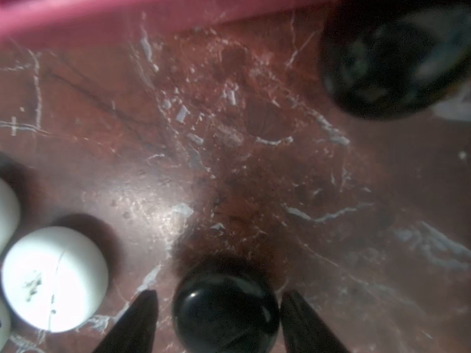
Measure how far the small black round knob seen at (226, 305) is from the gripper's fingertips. 0.005 m.
